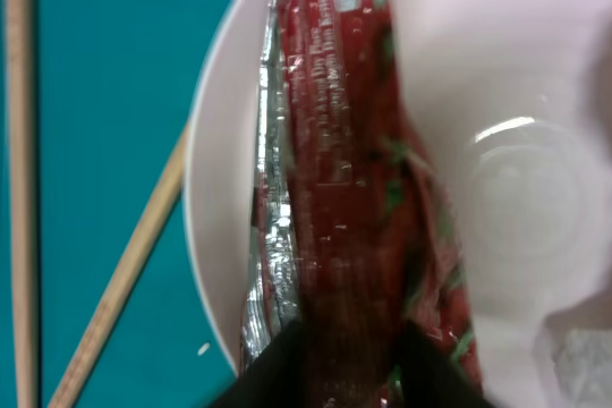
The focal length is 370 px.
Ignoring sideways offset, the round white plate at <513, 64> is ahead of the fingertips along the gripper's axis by 1.4 in.
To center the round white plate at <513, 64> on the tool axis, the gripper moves 1.8 in right and 2.5 in up.
